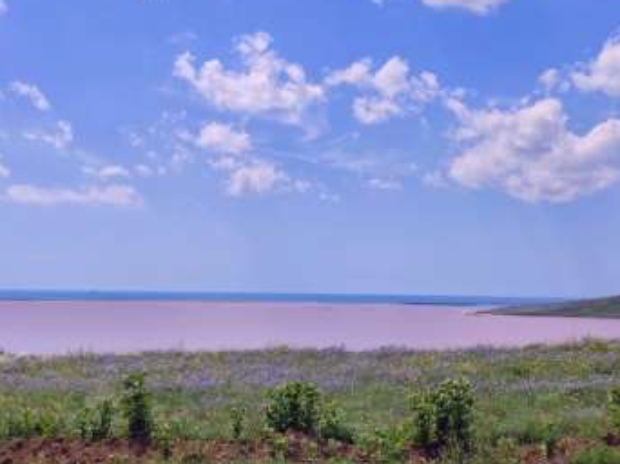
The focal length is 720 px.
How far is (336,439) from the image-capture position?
1131cm

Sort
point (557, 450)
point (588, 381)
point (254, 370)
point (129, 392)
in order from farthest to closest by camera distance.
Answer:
point (254, 370) → point (588, 381) → point (129, 392) → point (557, 450)

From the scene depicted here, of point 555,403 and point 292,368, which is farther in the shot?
point 292,368

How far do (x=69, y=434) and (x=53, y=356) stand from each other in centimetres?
1512

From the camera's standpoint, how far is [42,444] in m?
10.5

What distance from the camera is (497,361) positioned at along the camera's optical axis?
22114 millimetres

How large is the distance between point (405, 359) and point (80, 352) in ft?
38.6

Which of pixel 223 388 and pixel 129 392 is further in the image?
pixel 223 388

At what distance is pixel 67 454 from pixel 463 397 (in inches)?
223

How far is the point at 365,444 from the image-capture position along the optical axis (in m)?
10.5

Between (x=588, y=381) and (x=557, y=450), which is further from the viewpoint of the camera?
(x=588, y=381)

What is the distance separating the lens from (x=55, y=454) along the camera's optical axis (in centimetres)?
1002

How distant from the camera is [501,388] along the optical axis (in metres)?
16.6

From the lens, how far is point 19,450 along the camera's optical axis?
1017 cm

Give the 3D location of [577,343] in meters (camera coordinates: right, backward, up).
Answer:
(10.05, -26.96, -4.21)

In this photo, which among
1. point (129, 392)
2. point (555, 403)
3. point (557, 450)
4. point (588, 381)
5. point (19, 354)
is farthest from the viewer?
point (19, 354)

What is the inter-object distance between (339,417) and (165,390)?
18.5 ft

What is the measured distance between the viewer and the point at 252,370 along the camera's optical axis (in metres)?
20.8

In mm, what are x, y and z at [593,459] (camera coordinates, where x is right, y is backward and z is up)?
(3454, -8738, -2775)

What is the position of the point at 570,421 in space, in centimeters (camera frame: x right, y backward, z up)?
(429, -1185, -313)

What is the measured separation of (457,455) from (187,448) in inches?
156

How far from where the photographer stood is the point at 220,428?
11.9 m

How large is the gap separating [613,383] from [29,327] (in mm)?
37609
